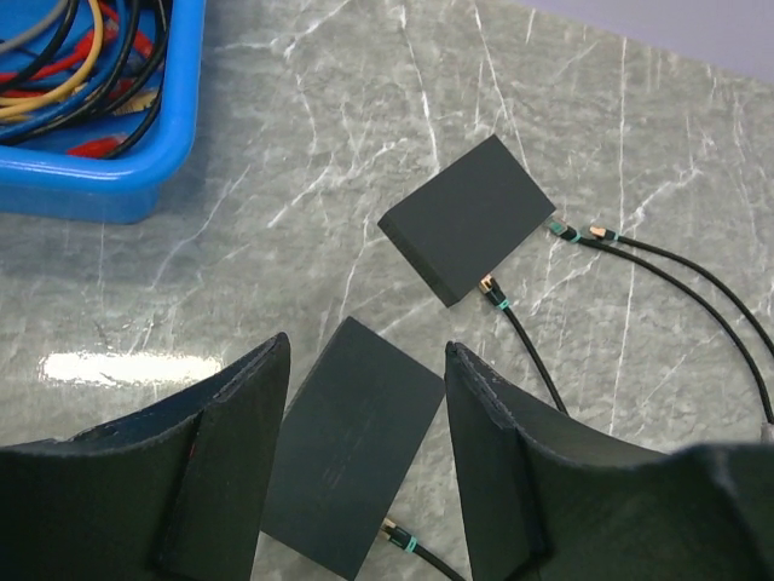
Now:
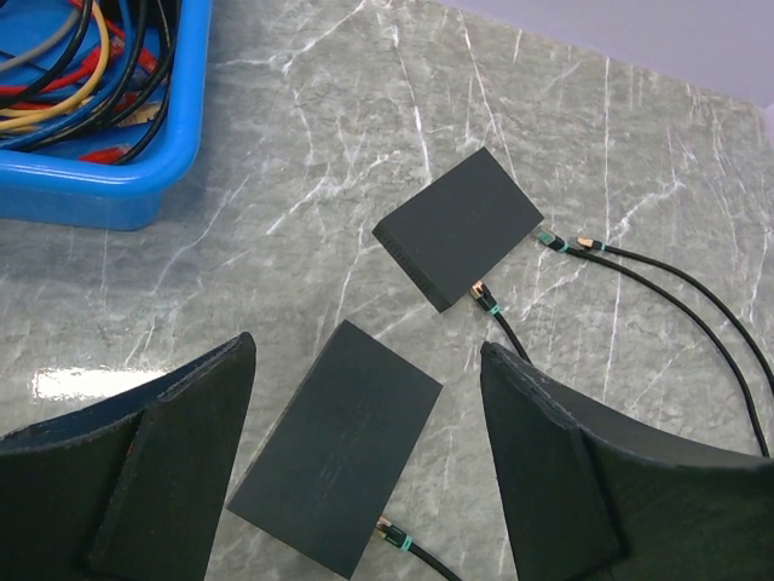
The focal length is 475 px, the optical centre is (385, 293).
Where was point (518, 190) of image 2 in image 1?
[529, 179]
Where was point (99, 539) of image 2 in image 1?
on the gripper
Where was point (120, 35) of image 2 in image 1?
[114, 18]
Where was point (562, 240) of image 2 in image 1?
[575, 230]
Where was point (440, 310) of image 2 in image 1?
[448, 305]
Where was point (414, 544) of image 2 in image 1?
[418, 545]
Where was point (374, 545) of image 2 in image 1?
[378, 546]
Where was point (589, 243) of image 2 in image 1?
[602, 233]
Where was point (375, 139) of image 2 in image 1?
[381, 126]
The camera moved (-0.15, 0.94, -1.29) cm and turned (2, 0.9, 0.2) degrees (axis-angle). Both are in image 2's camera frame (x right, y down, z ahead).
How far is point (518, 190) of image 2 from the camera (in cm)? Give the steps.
Same point in image 1: (529, 179)
Lens distortion: small
With the camera's turn undone = (529, 179) rotated by (-2, -0.9, -0.2) degrees = (519, 196)
Shift in y = 196 - 190 = 6 px, too small to triangulate
Estimated depth ~ 49.0 cm
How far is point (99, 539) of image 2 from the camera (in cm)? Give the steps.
Same point in image 1: it moves with the camera, so can't triangulate
Estimated depth ~ 7.1 cm
